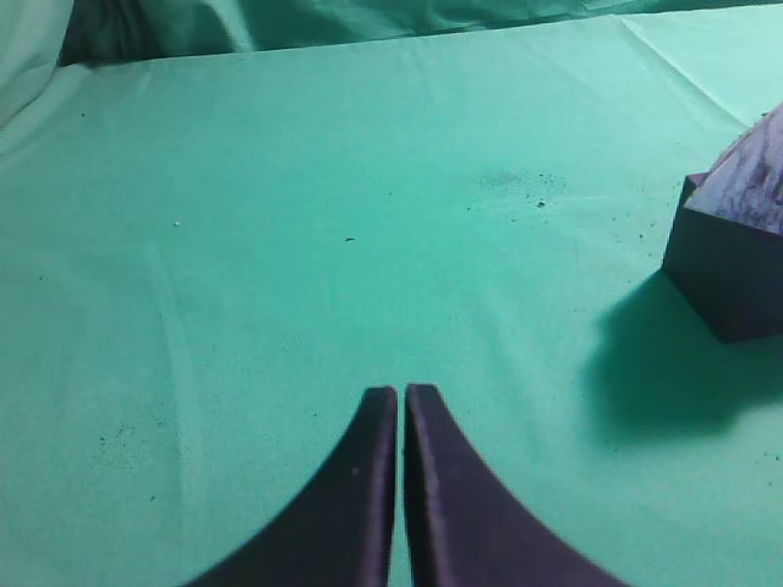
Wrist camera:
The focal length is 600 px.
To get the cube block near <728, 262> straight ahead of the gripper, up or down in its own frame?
down
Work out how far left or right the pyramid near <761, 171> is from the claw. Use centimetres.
16.6 centimetres to the right
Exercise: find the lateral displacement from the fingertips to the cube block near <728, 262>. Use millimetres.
159 millimetres to the right
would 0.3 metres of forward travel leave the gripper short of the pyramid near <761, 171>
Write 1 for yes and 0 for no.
0
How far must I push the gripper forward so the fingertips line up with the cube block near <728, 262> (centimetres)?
approximately 17.5 centimetres
